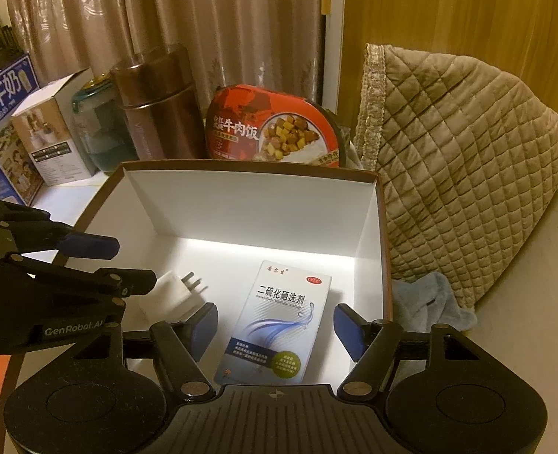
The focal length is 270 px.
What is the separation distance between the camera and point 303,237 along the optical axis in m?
0.286

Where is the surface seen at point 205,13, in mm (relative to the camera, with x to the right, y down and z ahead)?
(-310, -934, 916)

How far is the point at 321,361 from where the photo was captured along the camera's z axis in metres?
0.229

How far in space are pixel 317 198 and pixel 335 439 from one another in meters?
0.212

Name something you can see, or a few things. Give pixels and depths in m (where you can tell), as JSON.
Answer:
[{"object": "glass jar", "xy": [99, 127]}, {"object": "red beef-rice meal tub", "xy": [273, 127], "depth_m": 0.315}, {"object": "blue cloth", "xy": [432, 301], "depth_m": 0.453}, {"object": "brown vacuum flask", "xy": [158, 105], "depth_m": 0.301}, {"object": "blue-and-white medicine carton", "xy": [277, 323], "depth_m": 0.213}, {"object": "white plug charger", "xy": [177, 292], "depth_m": 0.250}]

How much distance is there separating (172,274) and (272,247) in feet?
0.366

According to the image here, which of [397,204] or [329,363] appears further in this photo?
[397,204]

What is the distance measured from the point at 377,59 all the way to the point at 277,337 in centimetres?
33.0

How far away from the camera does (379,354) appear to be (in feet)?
0.233

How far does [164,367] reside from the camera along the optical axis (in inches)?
2.56

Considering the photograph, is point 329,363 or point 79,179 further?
point 79,179

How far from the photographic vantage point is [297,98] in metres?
0.287

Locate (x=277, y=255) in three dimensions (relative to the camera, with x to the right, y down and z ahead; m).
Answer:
(-0.001, 0.031, 0.304)

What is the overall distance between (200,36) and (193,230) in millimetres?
1171

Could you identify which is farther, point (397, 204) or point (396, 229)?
point (396, 229)

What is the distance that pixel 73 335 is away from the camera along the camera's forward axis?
8.9cm

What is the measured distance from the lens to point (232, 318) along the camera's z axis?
259 millimetres

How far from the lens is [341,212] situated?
24.8 cm
